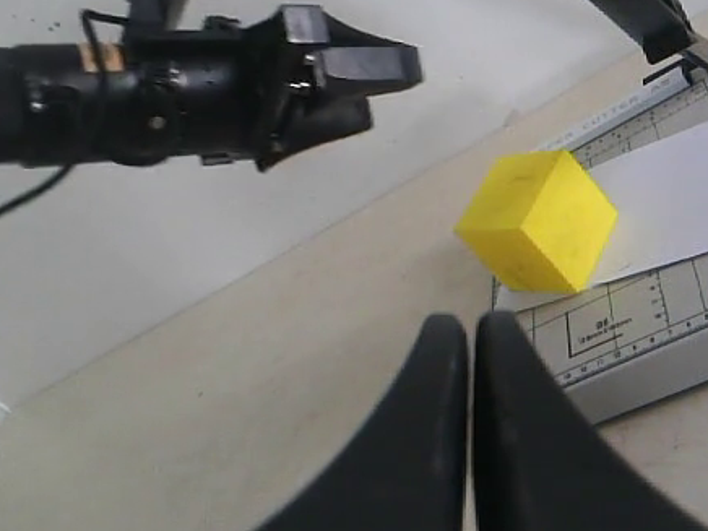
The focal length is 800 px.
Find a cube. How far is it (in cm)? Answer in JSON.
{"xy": [538, 221], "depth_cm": 44.1}
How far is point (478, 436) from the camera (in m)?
0.104
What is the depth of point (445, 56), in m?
0.713
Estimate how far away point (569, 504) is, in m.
0.070
